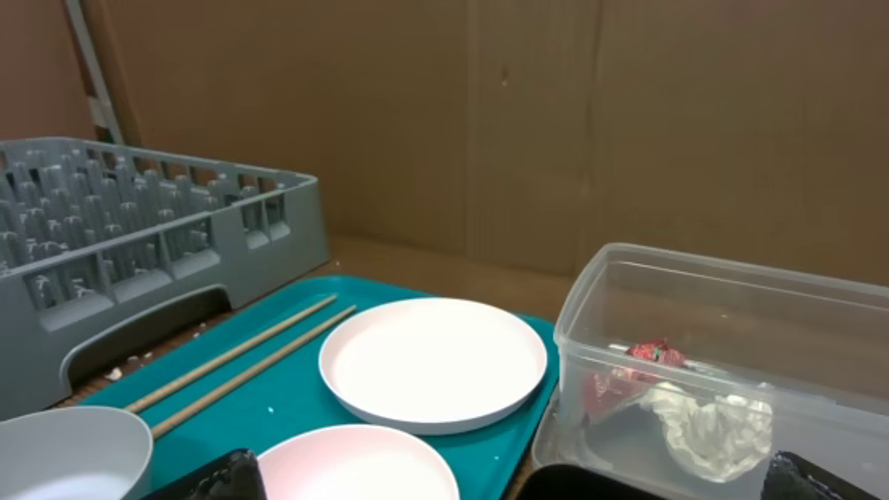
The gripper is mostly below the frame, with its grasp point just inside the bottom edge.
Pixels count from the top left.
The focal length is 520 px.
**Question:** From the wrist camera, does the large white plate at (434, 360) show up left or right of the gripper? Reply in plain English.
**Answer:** Hmm, left.

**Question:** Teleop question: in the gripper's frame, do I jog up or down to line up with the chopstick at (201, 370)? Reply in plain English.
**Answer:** To aim directly at the chopstick at (201, 370), the end effector must shift, in its own frame, down.

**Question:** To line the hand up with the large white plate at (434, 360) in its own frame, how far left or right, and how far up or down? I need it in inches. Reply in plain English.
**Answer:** To line the gripper up with the large white plate at (434, 360) in its own frame, it should move 2.6 in to the left and 6.8 in down.

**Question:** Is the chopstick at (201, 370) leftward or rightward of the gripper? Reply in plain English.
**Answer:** Going by the photo, left.

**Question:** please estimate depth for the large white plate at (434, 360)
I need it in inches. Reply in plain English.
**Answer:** The camera is 17.6 in from the large white plate at (434, 360).

